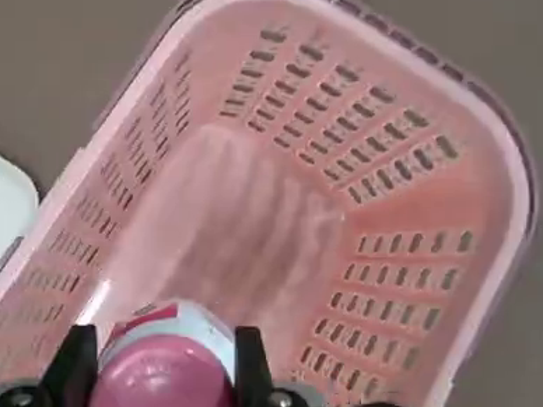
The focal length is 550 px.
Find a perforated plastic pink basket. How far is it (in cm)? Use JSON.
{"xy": [294, 172], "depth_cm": 41.6}
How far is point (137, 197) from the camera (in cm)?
39.5
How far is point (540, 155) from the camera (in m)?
0.446
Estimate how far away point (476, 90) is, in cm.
25.8
